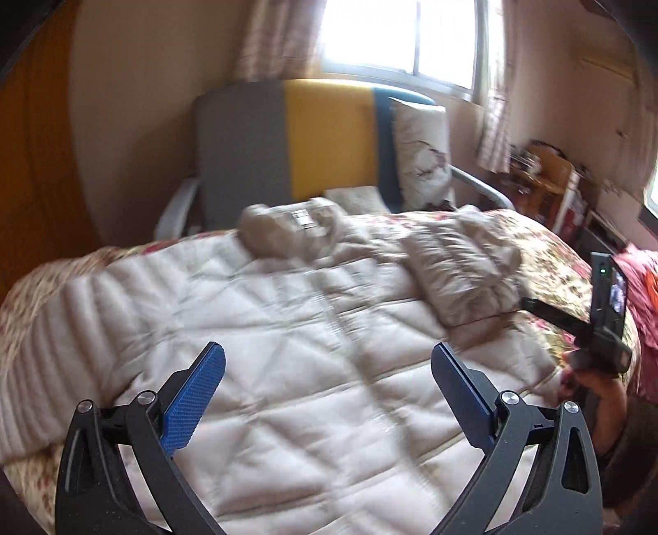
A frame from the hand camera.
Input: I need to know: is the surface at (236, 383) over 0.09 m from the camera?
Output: yes
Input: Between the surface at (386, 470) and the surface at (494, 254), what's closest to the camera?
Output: the surface at (386, 470)
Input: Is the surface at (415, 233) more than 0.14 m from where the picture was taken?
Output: yes
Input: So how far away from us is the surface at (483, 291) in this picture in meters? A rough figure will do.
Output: about 0.25 m
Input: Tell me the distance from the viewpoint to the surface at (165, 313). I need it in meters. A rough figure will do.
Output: about 0.22 m
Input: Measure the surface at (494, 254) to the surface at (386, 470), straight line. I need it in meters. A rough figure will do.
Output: about 0.27 m
